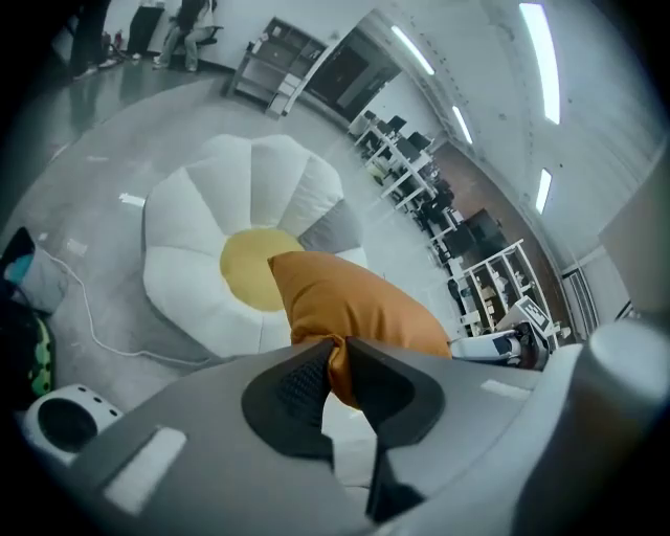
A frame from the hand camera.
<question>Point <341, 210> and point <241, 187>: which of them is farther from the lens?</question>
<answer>Point <341, 210></answer>
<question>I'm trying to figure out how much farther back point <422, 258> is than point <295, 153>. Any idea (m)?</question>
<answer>2.29 m</answer>
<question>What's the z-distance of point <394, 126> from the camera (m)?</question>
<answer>2.78 m</answer>
